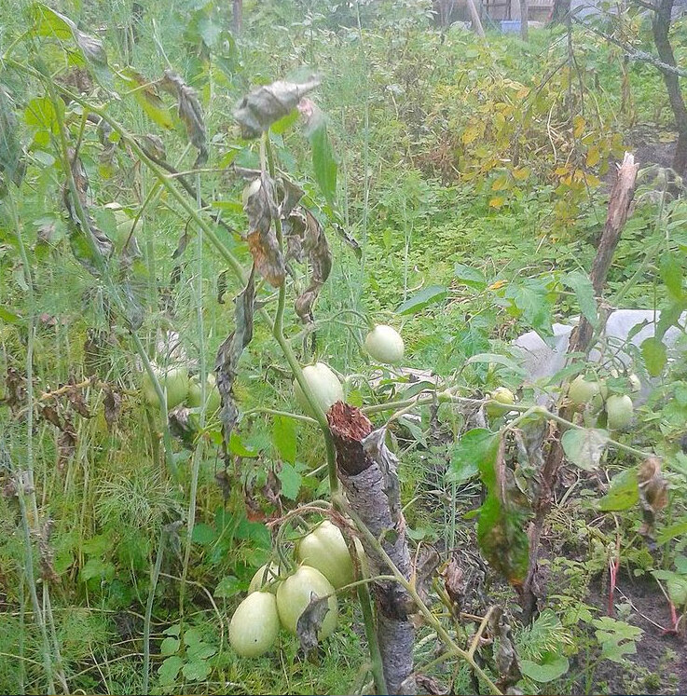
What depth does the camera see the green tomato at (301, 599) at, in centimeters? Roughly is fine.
92

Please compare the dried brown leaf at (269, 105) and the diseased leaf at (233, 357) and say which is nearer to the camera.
dried brown leaf

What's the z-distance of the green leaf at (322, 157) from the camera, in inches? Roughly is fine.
32

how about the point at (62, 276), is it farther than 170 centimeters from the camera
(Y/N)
N

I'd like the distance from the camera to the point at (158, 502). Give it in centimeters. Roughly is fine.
127

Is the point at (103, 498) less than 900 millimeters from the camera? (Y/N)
N

